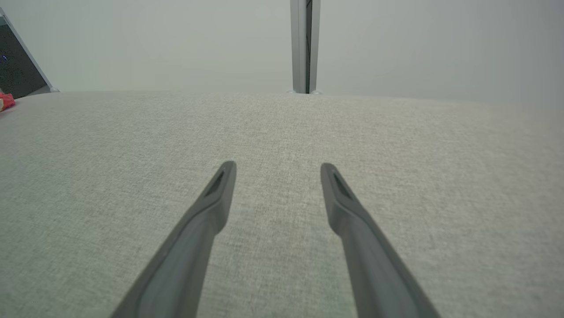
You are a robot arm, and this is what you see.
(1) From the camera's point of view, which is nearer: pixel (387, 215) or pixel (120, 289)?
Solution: Pixel (120, 289)
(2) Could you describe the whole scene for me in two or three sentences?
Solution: Two grey gripper fingers reach out over a wide, mostly empty pale surface with a fine texture. Behind it is a plain light wall with a grey upright post near the middle. At the left edge, part of a dark panel and a bit of something red can be seen.
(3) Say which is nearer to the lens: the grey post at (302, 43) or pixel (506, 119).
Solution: Pixel (506, 119)
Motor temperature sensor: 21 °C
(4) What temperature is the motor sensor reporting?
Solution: The motor temperature sensor reads 21 °C.
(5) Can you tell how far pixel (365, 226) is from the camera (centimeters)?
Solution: 7.2cm
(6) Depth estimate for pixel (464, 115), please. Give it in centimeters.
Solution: 23.1cm
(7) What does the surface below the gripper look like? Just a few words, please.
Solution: Pale grey, fabric-like surface
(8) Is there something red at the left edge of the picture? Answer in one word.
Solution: Yes
